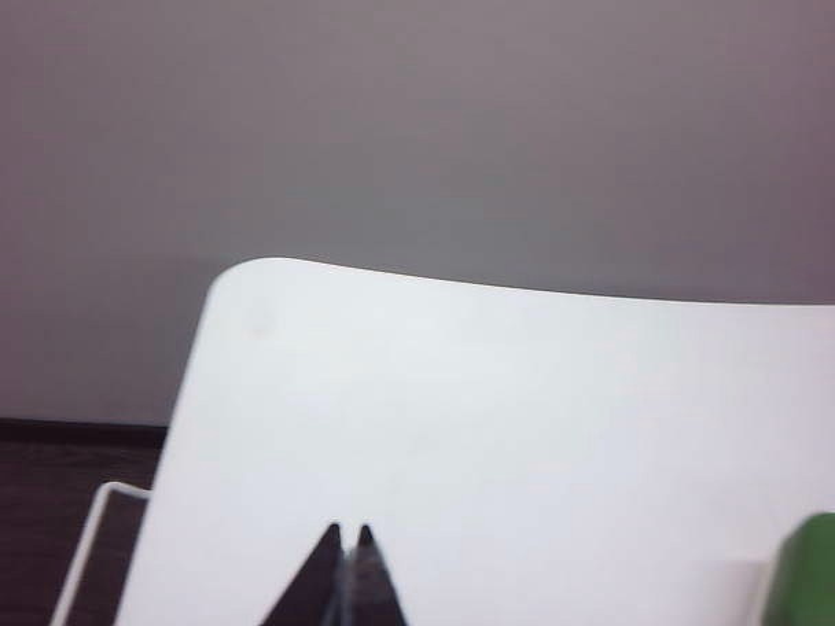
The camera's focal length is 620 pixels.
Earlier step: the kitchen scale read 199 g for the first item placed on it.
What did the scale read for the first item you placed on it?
199 g

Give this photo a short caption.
Gripper over a nearly bare white table

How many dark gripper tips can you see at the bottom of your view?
Two

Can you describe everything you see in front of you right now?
I see a mostly empty white tabletop with a rounded corner, set against a plain grey wall. A green object with a pale edge is partly in view at the bottom right, and the dark tips of my gripper show at the bottom. On the left there is a thin white bent bar above a dark floor.

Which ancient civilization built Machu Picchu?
The Inca

Approach-axis distance from fingertips to the foam mahjong at (804, 577), please. Answer in cm. A rough figure will do. Write numbers in words.
twelve centimetres

Side offset from my fingertips to the foam mahjong at (804, 577)? Answer in cm. A rough figure will do. Write numbers in words.
eighteen centimetres right

